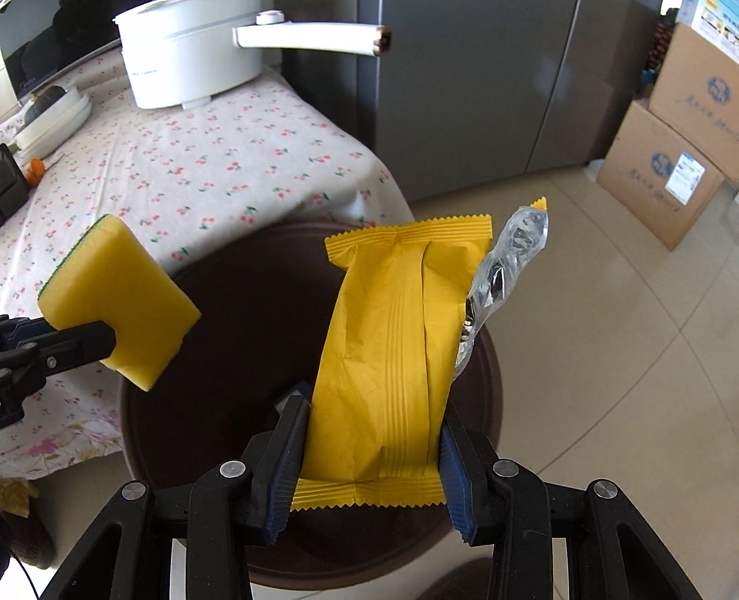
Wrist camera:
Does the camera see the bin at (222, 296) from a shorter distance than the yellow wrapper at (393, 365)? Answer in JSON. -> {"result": false}
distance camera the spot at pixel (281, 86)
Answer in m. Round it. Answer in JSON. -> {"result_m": 0.40}
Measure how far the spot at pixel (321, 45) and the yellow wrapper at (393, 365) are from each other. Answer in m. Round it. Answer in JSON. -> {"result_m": 0.39}
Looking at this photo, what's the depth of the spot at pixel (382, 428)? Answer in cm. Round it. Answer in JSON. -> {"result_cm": 9}
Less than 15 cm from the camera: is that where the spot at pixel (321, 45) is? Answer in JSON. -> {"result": false}
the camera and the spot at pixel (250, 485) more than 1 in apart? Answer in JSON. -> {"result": true}
